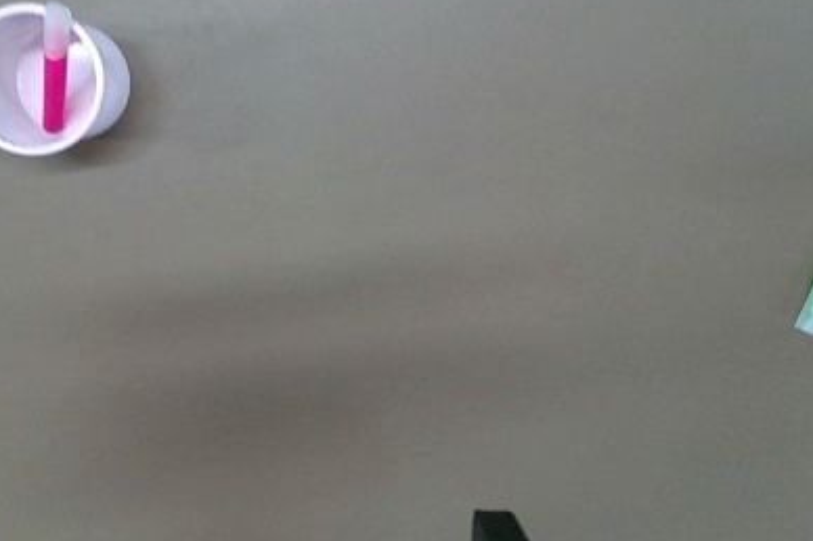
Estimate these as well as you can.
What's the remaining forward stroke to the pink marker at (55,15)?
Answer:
320 millimetres
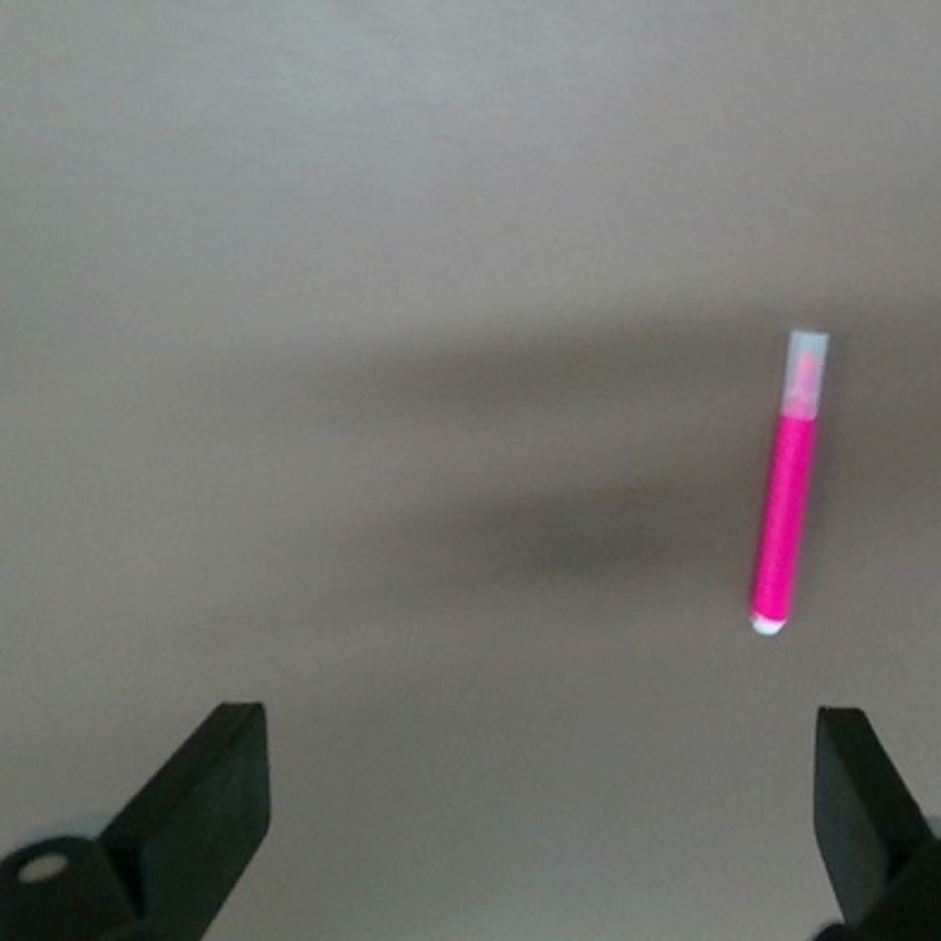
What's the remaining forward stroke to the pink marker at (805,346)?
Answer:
225 millimetres
